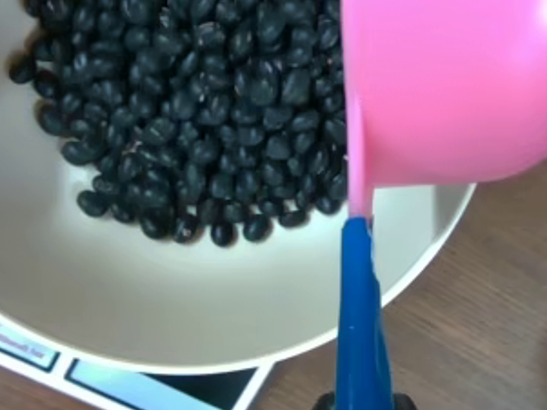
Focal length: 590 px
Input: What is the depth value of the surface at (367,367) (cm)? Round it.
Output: 7
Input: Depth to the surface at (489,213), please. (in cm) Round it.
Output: 27
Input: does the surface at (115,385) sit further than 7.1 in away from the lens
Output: Yes.
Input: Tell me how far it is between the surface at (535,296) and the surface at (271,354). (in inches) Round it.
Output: 7
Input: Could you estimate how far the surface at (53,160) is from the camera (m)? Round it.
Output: 0.22
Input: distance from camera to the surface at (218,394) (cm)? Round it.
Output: 26
